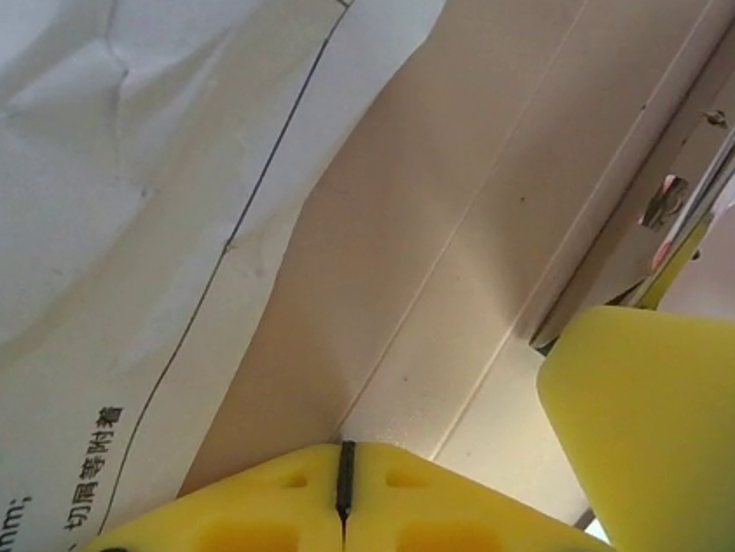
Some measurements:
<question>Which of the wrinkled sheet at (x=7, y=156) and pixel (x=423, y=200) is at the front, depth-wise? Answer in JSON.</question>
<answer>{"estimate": "wrinkled sheet at (x=7, y=156)"}</answer>
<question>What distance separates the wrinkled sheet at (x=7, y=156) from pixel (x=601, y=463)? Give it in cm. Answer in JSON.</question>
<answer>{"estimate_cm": 7.1}</answer>
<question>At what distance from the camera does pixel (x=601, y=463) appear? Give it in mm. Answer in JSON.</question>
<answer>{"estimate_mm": 83}</answer>
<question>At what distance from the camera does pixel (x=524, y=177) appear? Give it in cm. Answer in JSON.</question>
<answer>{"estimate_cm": 8.9}</answer>
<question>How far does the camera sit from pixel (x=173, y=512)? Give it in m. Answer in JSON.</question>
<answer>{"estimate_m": 0.072}</answer>
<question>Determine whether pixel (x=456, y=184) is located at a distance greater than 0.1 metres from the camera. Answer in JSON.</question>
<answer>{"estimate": false}</answer>
